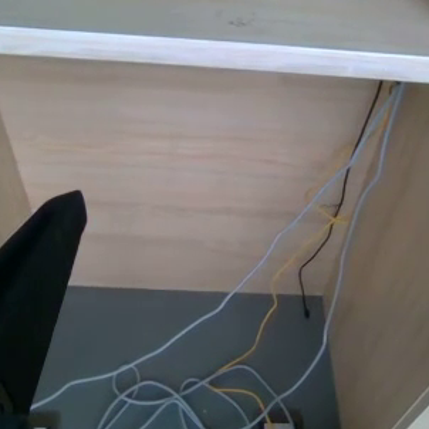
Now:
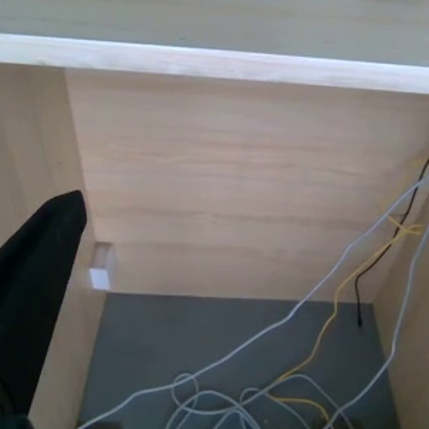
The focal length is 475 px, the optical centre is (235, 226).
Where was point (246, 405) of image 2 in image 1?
[185, 395]
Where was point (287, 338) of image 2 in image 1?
[232, 330]
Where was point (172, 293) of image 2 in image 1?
[120, 285]
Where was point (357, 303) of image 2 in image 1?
[302, 295]
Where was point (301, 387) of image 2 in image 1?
[243, 377]
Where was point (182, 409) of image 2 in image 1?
[121, 399]
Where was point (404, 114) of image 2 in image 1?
[324, 102]
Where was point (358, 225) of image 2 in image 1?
[296, 215]
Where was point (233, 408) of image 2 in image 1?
[172, 398]
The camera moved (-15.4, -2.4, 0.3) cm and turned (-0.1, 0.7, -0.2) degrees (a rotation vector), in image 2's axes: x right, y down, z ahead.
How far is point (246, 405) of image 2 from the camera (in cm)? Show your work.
In image 1: (185, 395)
Lens distortion: small
Without the rotation = (185, 395) rotated by (0.1, -0.7, 0.2) degrees = (179, 394)
Parallax in x = 179 - 246 = -67 px
Pixels from centre = 179 - 235 = -56 px
Depth = (focal length × move right - pixels from centre × move ahead) / parallax = (475 × (-15.4) - (-56) × 0.3) / (-67) = (-7315 - (-16.8)) / (-67) = -7298.2 / (-67) = 108.9 cm
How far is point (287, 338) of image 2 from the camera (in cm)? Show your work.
In image 1: (232, 330)
Lens distortion: small
Without the rotation = (232, 330) rotated by (0.1, -0.7, 0.2) degrees = (226, 329)
Parallax in x = 226 - 287 = -61 px
Pixels from centre = 226 - 235 = -9 px
Depth = (focal length × move right - pixels from centre × move ahead) / parallax = (475 × (-15.4) - (-9) × 0.3) / (-61) = (-7315 - (-2.7)) / (-61) = -7312.3 / (-61) = 119.9 cm
